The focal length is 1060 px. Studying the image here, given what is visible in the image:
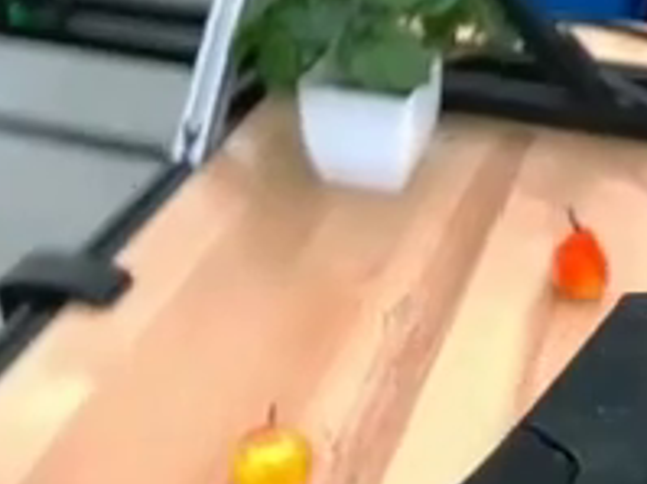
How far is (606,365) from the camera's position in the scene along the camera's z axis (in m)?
0.084

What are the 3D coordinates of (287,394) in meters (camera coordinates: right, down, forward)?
(-0.013, 0.068, 0.497)

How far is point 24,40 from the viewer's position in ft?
2.655

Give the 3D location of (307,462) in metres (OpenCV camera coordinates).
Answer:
(-0.004, 0.088, 0.439)

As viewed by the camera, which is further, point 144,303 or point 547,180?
point 547,180

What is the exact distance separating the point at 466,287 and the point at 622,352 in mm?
466

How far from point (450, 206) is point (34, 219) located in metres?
1.633

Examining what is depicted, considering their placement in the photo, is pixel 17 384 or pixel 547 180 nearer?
pixel 17 384

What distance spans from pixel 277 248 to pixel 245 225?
2.9cm

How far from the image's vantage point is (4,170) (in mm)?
2279

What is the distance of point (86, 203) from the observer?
85.22 inches

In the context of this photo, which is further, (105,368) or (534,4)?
(534,4)

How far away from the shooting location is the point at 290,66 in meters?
0.583

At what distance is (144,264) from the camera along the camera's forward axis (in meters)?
0.582

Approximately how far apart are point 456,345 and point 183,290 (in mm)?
143

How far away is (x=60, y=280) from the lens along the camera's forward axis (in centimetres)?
56.2

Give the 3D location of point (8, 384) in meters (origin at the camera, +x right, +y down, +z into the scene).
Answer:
(-0.136, 0.062, 0.516)

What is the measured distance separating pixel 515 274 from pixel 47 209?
170.7 cm

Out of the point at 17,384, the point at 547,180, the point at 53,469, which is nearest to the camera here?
the point at 53,469

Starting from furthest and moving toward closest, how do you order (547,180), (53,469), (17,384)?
(547,180), (17,384), (53,469)

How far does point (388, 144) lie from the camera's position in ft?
1.958

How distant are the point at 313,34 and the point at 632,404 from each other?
1.641 feet

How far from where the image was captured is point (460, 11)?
602 millimetres
